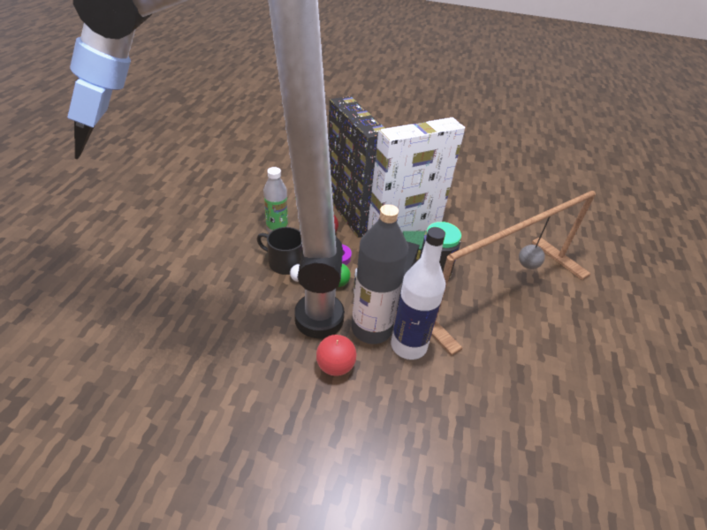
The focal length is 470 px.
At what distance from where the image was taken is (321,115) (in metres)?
0.666

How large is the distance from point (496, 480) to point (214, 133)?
1304 mm

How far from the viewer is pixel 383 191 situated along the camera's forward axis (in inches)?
41.94

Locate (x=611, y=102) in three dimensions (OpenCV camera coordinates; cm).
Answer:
(108.1, -68.2, 195.8)

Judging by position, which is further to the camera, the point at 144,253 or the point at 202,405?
the point at 144,253

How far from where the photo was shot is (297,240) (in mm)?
1120

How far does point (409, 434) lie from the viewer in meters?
0.829

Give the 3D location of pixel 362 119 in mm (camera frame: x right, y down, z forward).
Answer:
(21, -332, 1071)

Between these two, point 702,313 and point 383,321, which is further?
point 702,313

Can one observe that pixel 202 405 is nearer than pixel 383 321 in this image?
Yes

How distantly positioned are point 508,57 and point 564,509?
2093 mm

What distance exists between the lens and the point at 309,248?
0.827 m

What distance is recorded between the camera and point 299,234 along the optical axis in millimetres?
1101

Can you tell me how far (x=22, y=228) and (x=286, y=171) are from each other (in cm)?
69.2

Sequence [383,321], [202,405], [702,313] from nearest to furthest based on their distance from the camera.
[202,405] < [383,321] < [702,313]

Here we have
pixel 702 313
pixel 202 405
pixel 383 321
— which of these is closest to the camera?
pixel 202 405

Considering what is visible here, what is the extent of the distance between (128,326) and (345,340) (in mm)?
452

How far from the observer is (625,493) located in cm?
77.9

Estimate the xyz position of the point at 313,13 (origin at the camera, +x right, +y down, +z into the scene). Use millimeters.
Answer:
(-49, -309, 576)

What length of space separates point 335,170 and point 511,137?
78.3 centimetres

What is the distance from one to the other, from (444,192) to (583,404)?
1.838 ft

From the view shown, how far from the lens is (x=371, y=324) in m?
0.924

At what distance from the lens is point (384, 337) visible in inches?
37.98
